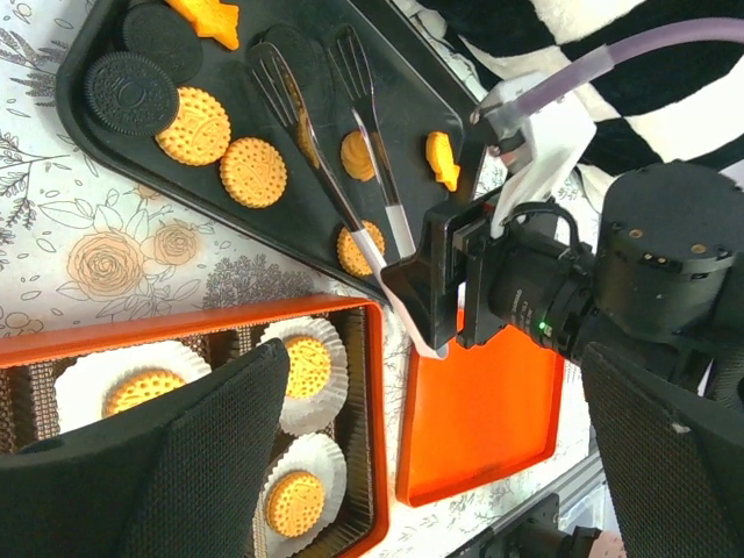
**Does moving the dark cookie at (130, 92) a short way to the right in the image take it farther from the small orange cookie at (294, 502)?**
no

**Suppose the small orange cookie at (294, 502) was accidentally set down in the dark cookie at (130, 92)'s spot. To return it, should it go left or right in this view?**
right

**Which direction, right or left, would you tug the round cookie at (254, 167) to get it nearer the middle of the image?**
right

